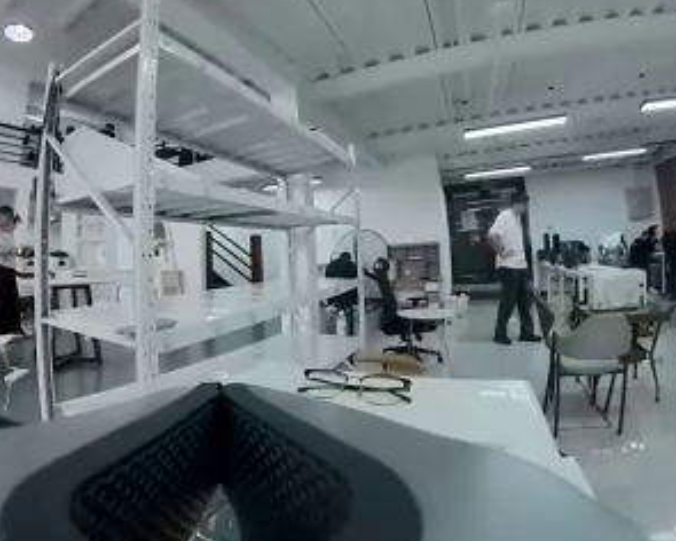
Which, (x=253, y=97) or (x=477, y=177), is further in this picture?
(x=477, y=177)

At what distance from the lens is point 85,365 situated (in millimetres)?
2312

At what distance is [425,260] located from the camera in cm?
537.7

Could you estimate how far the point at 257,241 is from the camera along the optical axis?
540.5 cm

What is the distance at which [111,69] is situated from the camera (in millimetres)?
808

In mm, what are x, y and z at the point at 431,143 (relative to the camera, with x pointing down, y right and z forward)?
(-1678, 1332, 4623)

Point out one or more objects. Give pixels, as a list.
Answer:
- glasses (356, 383)

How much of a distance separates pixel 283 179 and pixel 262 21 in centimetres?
121.6

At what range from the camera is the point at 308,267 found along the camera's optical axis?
2.63 metres

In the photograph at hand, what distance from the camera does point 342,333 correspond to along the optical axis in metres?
2.15

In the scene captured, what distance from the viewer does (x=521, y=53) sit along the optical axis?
2.54 meters

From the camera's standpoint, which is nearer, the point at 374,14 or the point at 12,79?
the point at 374,14

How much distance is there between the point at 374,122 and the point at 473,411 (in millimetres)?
4429

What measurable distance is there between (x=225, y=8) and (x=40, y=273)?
2001mm

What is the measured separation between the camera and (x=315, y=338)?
8.002 feet

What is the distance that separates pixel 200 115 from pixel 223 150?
512 mm

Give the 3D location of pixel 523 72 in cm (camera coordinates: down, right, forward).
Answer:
(-188.8, 199.1, 315.7)

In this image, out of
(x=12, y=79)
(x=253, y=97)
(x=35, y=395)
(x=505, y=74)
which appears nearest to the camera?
(x=253, y=97)
